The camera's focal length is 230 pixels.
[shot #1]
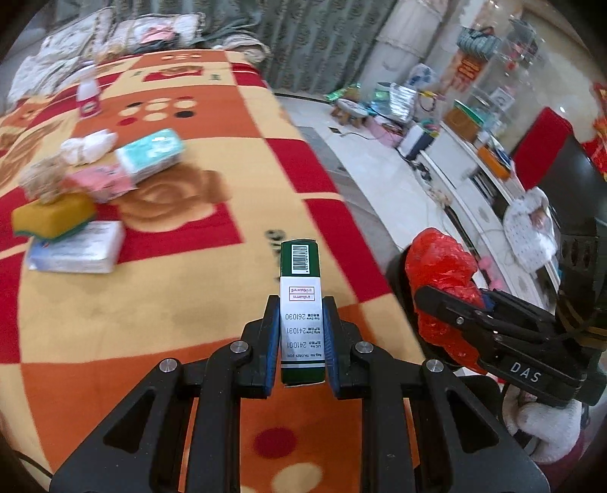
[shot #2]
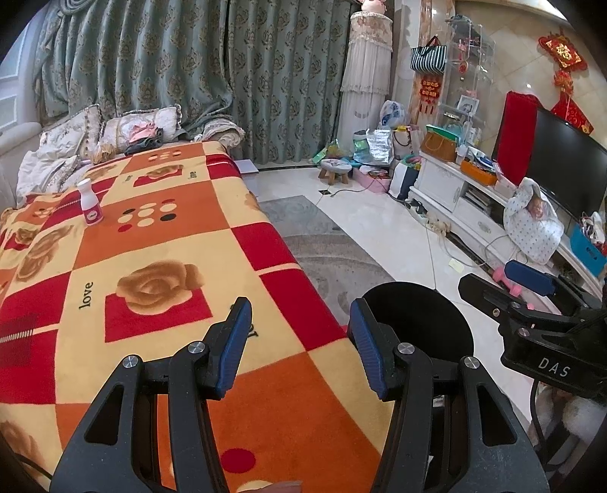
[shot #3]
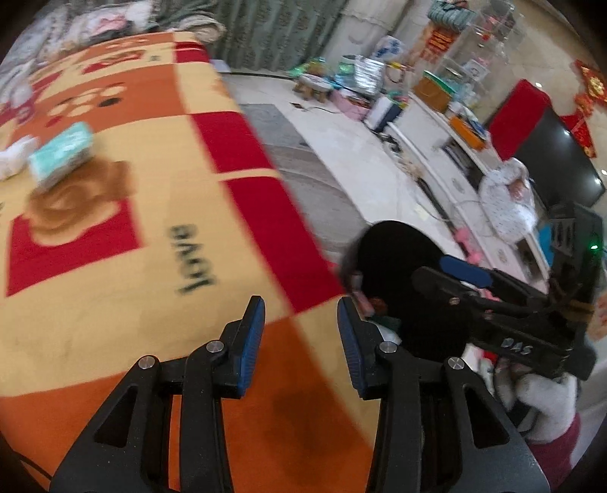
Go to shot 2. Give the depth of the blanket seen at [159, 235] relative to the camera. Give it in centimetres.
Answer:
Somewhere near 38.4 centimetres.
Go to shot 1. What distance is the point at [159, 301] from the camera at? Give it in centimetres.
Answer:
16.1 centimetres from the camera.
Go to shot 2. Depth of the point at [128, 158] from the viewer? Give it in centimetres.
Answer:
The camera is 80.8 centimetres from the point at [128, 158].
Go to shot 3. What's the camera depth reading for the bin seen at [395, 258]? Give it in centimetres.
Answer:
Roughly 32.9 centimetres from the viewpoint.
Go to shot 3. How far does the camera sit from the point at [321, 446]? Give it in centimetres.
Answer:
Roughly 11.9 centimetres from the viewpoint.
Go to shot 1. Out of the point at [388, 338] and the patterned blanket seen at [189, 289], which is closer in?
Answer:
Closer: the patterned blanket seen at [189, 289]
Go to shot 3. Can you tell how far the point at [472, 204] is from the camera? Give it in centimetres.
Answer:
116.5 centimetres from the camera.
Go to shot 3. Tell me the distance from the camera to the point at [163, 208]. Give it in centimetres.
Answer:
The point at [163, 208] sits about 16.9 centimetres away.
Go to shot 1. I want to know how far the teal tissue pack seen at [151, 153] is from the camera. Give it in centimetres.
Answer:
About 21.1 centimetres from the camera.
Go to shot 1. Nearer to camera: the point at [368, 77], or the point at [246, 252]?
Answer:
That would be the point at [246, 252].
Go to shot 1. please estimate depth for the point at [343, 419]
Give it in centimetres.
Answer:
Approximately 15.1 centimetres.
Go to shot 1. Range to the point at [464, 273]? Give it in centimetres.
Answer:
Estimated at 13.3 centimetres.
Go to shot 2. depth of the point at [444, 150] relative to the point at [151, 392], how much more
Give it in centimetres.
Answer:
by 124.4 centimetres
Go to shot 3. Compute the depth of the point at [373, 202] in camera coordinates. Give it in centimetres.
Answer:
111.9 centimetres or so.
